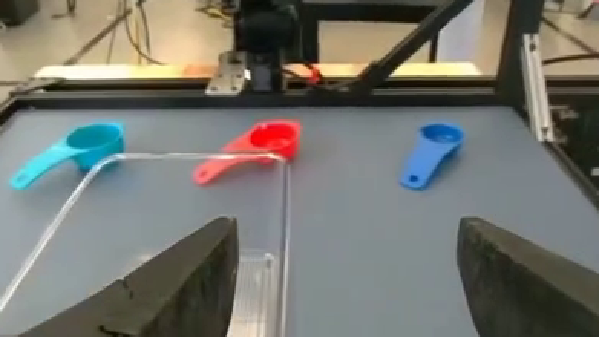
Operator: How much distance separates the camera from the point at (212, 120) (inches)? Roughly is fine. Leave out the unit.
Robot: 27
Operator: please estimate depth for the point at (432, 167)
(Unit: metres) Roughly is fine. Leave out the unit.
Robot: 0.56
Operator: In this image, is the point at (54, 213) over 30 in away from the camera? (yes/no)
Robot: No
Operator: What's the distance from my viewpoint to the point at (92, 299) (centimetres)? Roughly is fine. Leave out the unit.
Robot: 7
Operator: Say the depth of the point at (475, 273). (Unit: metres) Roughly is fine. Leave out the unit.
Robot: 0.10
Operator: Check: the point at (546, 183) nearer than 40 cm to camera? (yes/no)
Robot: No
